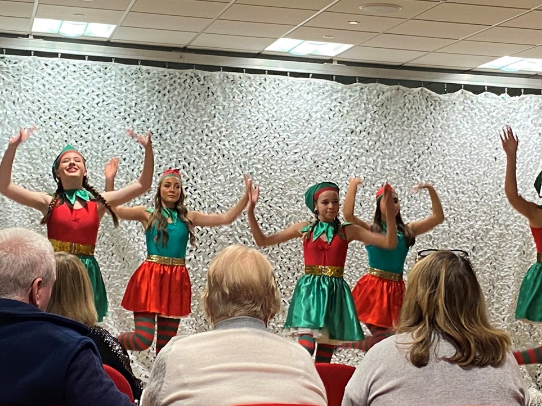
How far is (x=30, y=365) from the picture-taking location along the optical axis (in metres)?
1.88

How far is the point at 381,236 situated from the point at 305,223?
1.77 ft

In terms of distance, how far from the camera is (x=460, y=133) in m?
7.43

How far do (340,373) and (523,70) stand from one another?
16.7ft

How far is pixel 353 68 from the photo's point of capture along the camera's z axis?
23.5ft

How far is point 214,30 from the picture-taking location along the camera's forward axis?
6.17m

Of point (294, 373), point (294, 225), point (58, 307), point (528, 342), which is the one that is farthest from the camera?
point (528, 342)

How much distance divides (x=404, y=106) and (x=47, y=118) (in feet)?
9.70

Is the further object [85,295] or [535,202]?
[535,202]

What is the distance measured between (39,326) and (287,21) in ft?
13.8

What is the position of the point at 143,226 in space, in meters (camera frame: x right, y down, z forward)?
(-0.91, 0.17, 6.13)

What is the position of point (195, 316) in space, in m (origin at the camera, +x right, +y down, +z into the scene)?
(-0.60, 0.89, 6.72)

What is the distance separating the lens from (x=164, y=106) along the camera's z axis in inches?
264

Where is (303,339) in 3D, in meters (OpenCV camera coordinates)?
(0.21, 0.89, 5.54)

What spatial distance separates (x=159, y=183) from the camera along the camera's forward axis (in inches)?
237

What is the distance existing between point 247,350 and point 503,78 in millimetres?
5927

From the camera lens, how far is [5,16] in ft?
19.2

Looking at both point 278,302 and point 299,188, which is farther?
point 299,188

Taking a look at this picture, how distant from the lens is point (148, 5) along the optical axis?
5488mm

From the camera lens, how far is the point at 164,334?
19.2ft

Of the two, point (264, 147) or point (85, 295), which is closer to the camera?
point (85, 295)

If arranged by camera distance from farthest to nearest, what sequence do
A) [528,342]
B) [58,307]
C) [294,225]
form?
[528,342], [294,225], [58,307]

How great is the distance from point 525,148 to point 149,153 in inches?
143
